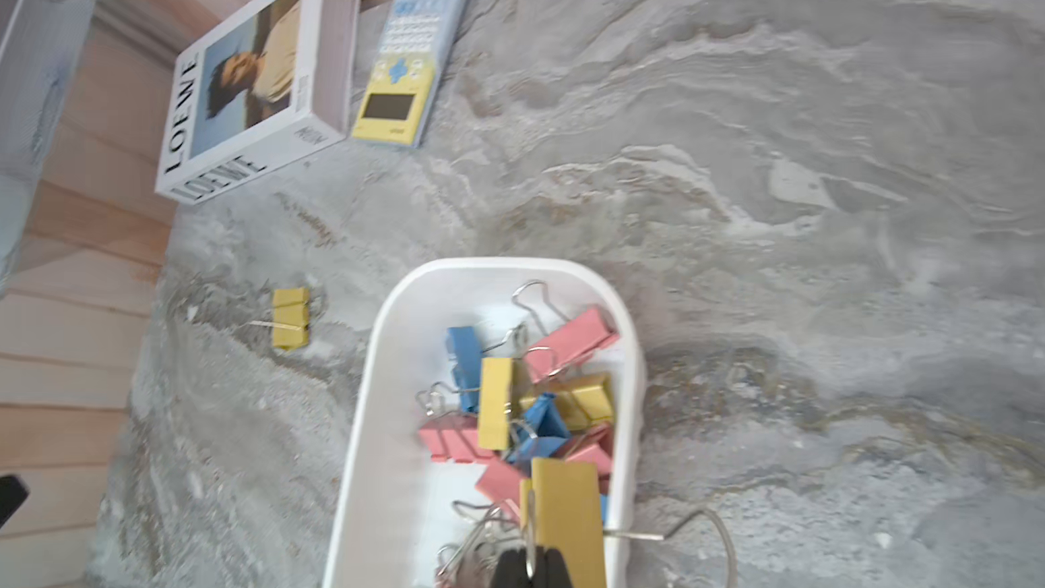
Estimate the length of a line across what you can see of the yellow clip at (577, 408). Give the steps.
Real size ~ 2.7 cm
Edges: (573, 379), (581, 429)
Size in pixels = sqrt((581 - 573)**2 + (429 - 379)**2) = 51 px
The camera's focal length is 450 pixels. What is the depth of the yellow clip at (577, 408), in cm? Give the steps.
Depth = focal length * real size / size in pixels = 450 * 2.7 / 51 = 23.8 cm
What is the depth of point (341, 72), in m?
0.439
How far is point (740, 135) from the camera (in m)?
0.265
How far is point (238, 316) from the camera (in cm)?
47.6
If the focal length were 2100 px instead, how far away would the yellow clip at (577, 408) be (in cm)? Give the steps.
Depth = focal length * real size / size in pixels = 2100 * 2.7 / 51 = 111.2 cm
